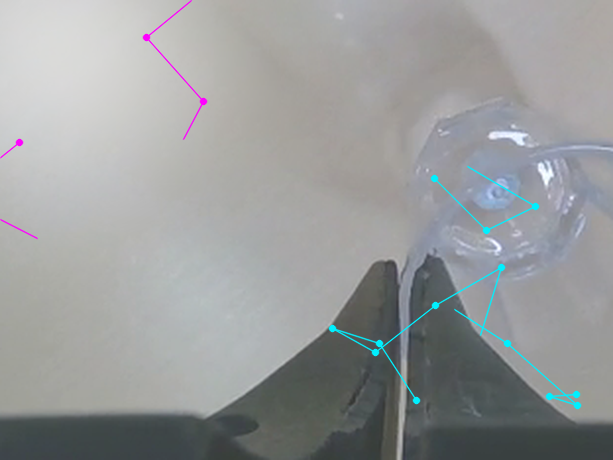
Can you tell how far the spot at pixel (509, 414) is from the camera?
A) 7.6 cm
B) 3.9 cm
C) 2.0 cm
A
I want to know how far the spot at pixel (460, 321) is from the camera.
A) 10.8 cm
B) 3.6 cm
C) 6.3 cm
A
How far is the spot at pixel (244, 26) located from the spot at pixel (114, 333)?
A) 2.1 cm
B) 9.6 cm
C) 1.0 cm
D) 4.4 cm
B
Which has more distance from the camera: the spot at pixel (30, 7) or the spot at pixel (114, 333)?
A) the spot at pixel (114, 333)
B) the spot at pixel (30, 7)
A
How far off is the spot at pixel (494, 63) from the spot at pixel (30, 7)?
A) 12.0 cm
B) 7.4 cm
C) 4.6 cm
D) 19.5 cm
A
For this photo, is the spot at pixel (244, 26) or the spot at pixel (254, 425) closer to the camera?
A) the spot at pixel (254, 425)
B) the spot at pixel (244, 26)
A
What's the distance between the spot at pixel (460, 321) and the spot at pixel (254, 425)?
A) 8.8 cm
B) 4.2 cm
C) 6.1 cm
B
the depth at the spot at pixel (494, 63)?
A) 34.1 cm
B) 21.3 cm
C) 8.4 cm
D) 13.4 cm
B
